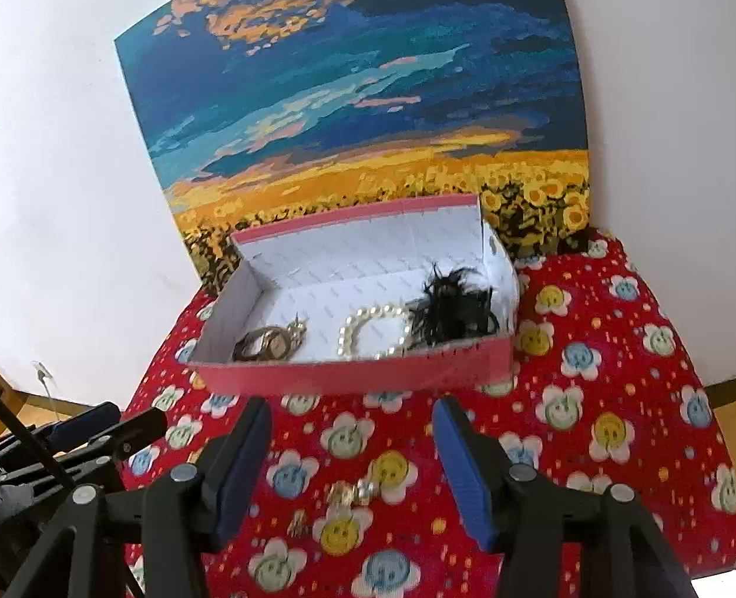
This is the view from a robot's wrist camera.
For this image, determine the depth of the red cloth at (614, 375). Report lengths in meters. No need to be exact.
about 0.23 meters
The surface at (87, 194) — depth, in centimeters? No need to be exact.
about 45 centimeters
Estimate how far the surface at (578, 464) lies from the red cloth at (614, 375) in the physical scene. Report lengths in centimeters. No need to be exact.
about 8 centimeters
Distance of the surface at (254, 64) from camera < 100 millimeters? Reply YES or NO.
NO
